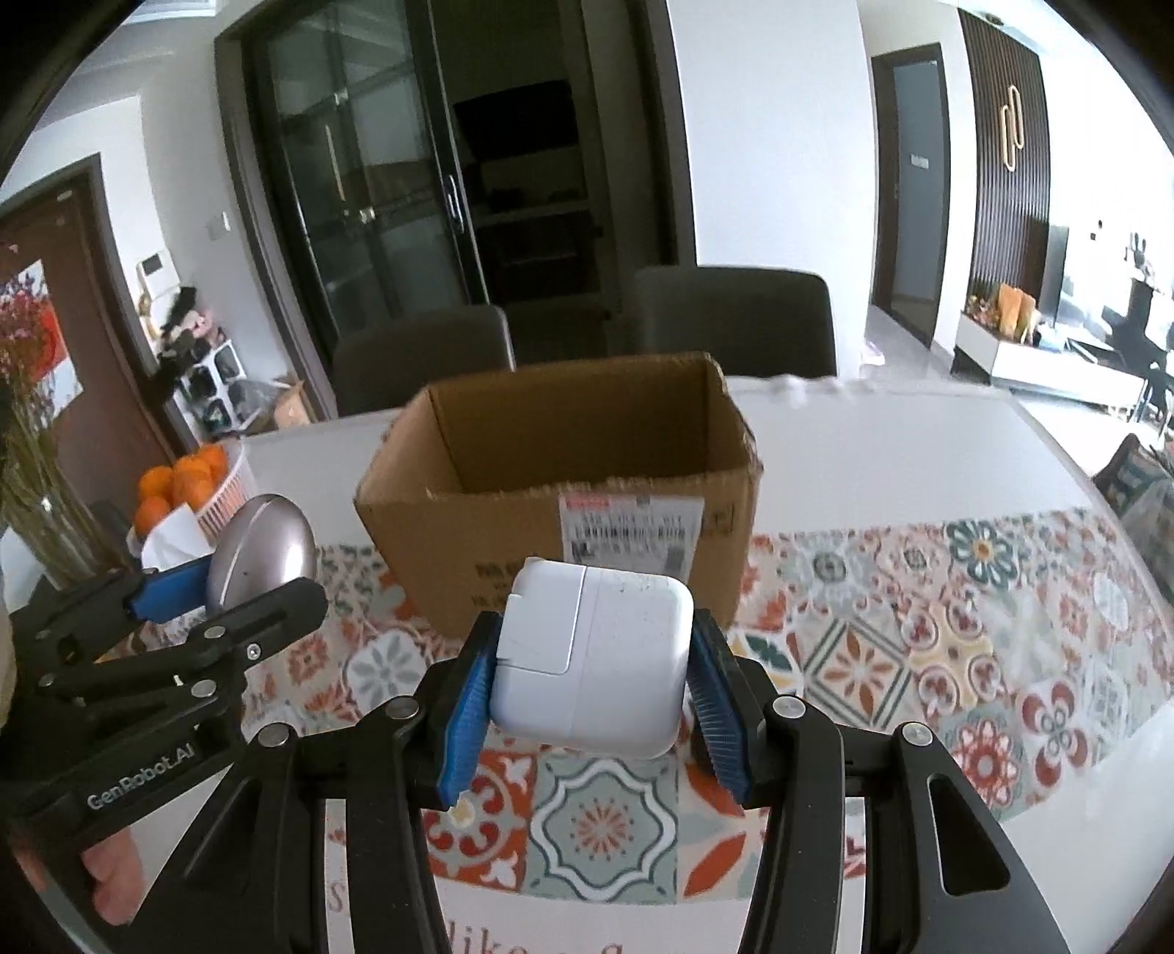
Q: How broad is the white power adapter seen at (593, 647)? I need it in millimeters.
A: 42 mm
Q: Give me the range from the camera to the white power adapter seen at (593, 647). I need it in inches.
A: 3.8 in
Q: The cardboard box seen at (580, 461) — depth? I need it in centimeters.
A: 39.2 cm
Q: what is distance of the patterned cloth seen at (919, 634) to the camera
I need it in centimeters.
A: 28.1 cm
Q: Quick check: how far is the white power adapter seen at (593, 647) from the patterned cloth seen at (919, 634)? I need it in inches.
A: 12.8 in
